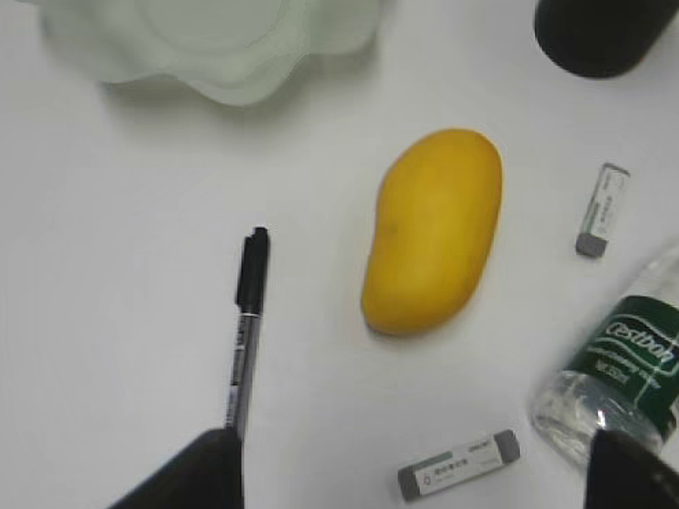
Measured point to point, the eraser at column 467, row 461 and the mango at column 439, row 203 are 130 mm apart.
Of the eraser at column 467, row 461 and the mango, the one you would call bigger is the mango.
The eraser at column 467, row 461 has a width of 17 mm.
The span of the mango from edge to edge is 57 mm.
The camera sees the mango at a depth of 318 mm.
